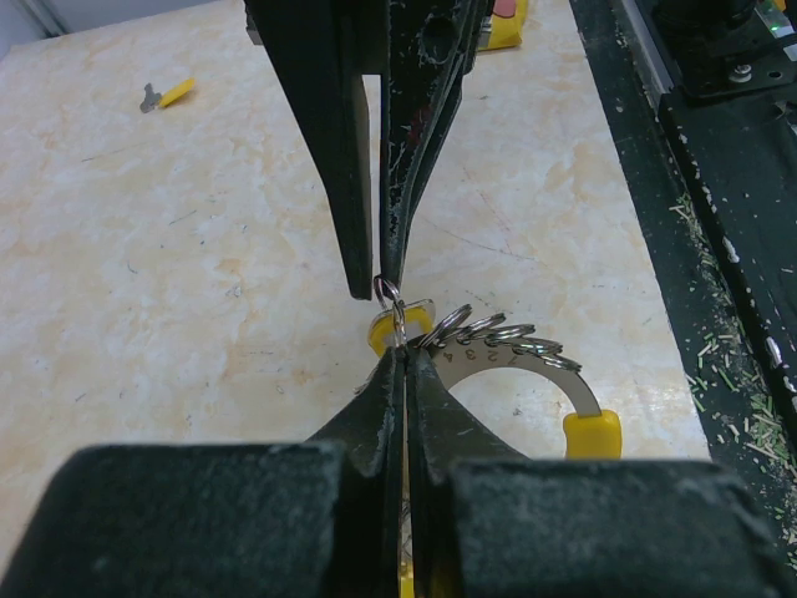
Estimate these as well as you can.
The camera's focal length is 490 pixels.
Going left to right through the image, is the yellow tag at (593,436) the first of the yellow tag at (593,436) and the yellow-tagged key at (419,314) you would count? no
Suppose the yellow tag at (593,436) got nudged directly away from the yellow-tagged key at (419,314). Would it move to the right or left in the image? right
